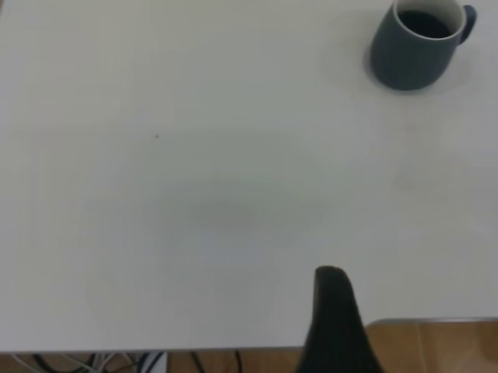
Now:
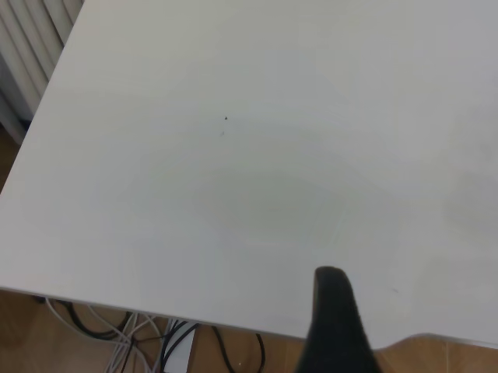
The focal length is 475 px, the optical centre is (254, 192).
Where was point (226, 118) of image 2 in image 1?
[156, 137]
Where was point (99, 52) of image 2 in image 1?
[11, 86]
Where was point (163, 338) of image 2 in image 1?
[135, 365]
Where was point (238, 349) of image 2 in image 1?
[214, 362]
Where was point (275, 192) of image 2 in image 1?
[216, 203]
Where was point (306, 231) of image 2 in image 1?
[253, 238]
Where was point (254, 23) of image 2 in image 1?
[171, 36]
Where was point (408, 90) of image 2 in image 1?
[331, 83]
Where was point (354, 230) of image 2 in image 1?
[300, 229]
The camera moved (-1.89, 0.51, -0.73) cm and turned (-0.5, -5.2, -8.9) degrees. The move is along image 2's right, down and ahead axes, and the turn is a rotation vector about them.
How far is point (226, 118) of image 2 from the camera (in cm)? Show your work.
In image 1: (156, 137)
Lens distortion: small
With the camera's turn undone = (156, 137) rotated by (0.5, 5.2, 8.9) degrees = (210, 123)
Disparity in x = 210 - 226 = -16 px
Pixels from centre = 210 - 254 = -44 px
Depth = (focal length * move right - pixels from centre * move ahead) / disparity = (475 * (-1.89) - (-44) * (-0.73)) / (-16) = (-897.75 - 32.12) / (-16) = -929.87 / (-16) = 58.1 cm
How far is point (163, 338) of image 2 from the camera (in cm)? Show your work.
In image 1: (135, 365)
Lens distortion: small
With the camera's turn undone = (135, 365) rotated by (0.5, 5.2, 8.9) degrees = (156, 340)
Disparity in x = 156 - 163 = -7 px, too small to triangulate
Depth: about 161.5 cm
